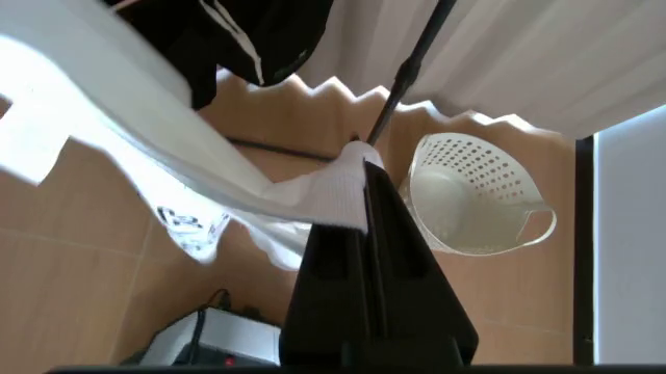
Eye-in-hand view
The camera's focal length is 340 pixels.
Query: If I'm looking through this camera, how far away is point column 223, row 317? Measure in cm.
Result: 98.8 centimetres
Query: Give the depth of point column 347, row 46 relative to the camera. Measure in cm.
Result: 120.8 centimetres
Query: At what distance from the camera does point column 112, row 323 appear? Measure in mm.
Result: 1162 millimetres
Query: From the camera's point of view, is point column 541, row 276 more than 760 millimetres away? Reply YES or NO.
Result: YES
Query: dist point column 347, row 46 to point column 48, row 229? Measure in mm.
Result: 1257 millimetres
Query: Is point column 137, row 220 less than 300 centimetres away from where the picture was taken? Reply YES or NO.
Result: YES
